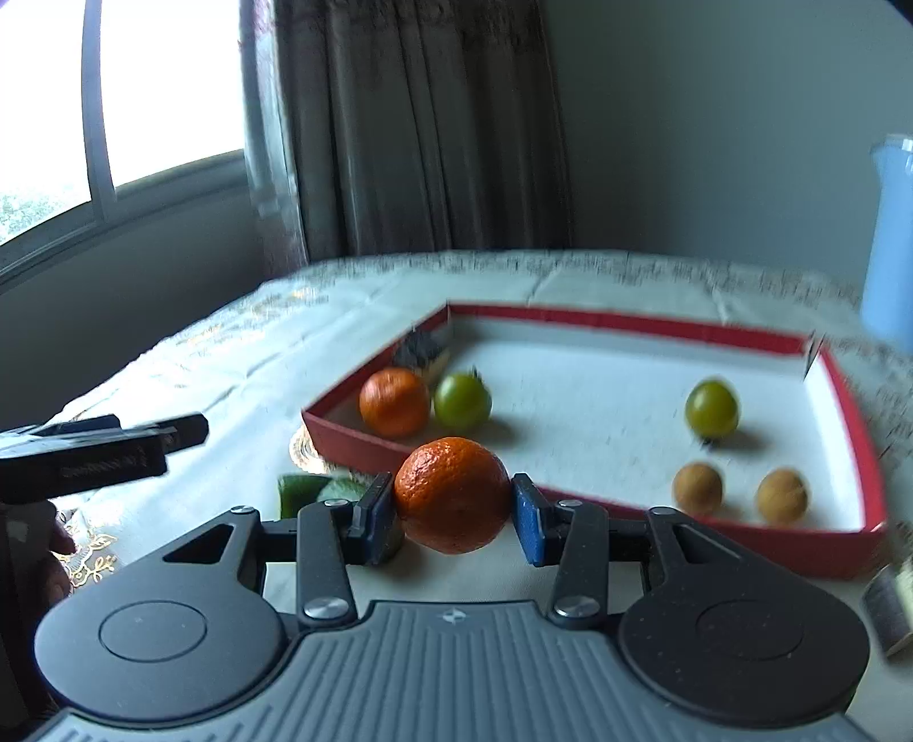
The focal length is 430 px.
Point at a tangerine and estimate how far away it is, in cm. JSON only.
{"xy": [451, 490], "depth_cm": 11.6}
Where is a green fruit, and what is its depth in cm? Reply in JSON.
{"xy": [711, 408], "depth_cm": 20.6}
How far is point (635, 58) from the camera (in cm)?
84.8
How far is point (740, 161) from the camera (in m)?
0.799
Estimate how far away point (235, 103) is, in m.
0.737
